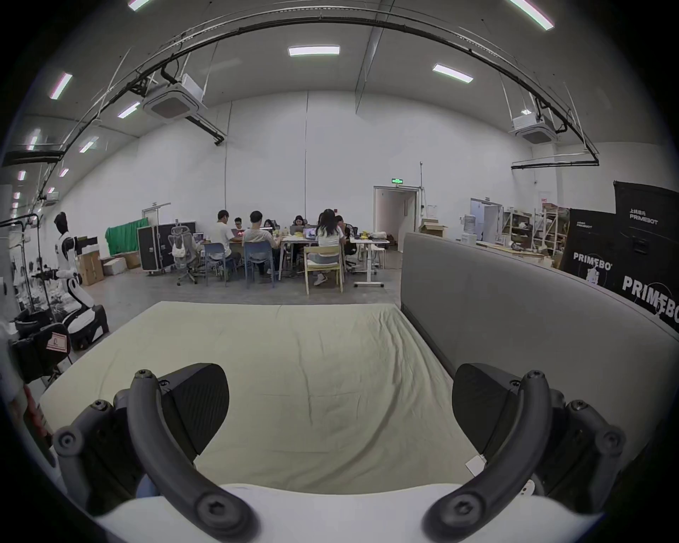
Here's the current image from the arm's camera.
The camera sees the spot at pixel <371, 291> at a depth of 316.0 cm.
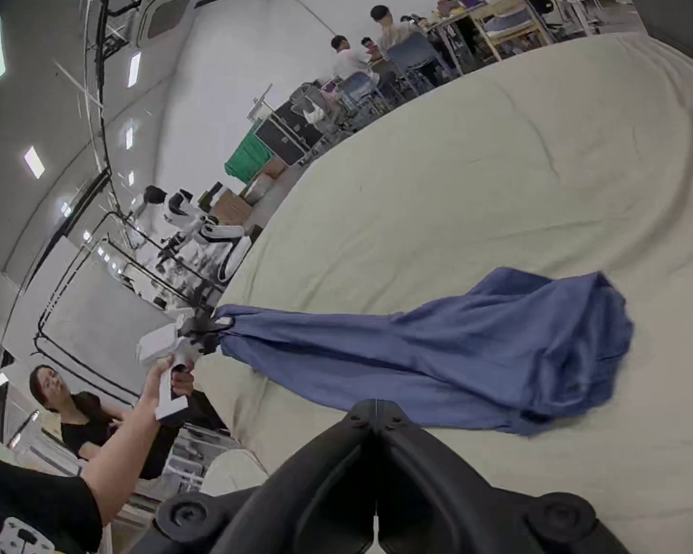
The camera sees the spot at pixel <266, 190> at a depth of 758.6 cm.
